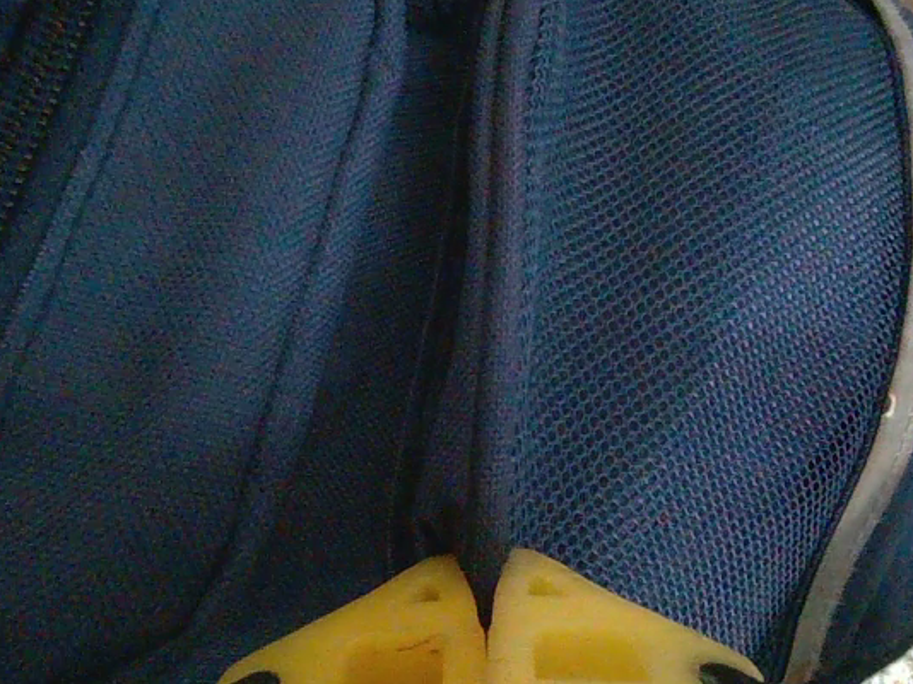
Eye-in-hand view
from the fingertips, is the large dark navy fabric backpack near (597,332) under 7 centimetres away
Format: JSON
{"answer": true}
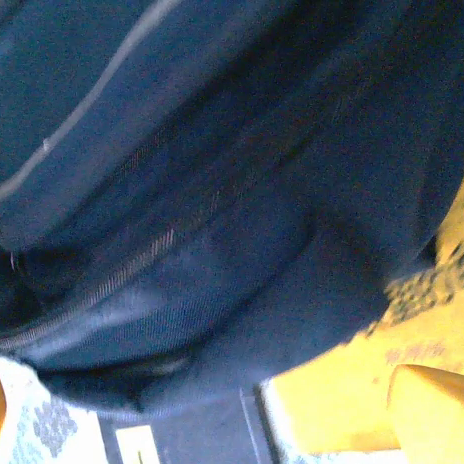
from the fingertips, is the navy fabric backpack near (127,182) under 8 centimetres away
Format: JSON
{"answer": false}
